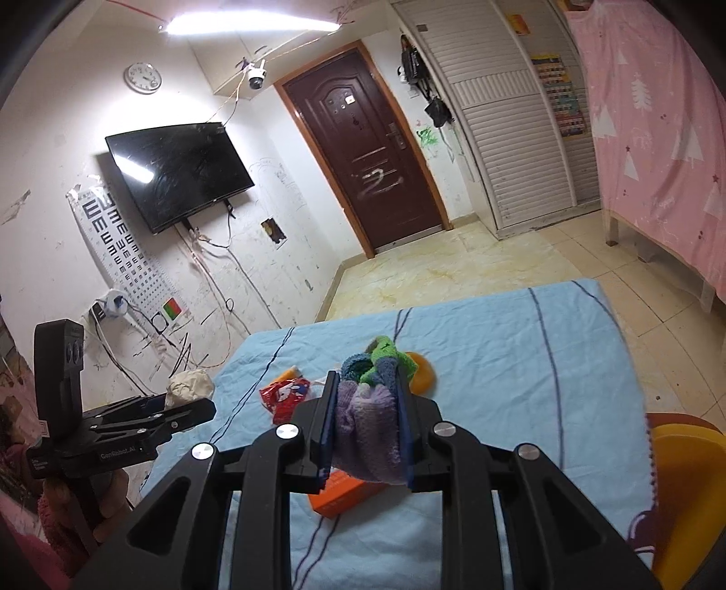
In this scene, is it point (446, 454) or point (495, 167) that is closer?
point (446, 454)

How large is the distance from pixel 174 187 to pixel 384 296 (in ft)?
5.075

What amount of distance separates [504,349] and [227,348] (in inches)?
48.25

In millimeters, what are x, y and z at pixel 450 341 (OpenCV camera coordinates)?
(89, 32, 279)

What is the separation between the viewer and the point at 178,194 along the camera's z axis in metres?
0.998

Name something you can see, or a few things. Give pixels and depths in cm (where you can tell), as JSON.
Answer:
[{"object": "orange ball", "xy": [420, 374]}, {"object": "orange box", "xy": [338, 493], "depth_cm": 16.6}, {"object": "purple sock", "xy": [370, 429], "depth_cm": 9.2}]

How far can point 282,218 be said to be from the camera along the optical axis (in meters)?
2.011

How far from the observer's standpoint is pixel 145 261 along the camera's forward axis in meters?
0.855

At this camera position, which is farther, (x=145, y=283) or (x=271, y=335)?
(x=145, y=283)

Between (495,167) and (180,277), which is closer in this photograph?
(180,277)

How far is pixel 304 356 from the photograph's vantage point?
1.243 feet

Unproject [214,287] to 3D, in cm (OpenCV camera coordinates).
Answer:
(-72.5, -11.0, 121.0)

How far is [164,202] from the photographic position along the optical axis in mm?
917

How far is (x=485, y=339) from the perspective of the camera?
0.256m

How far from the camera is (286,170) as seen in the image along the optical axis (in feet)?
7.540

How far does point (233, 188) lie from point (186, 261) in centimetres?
59.2

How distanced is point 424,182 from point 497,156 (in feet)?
2.789

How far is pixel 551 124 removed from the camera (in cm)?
133.6
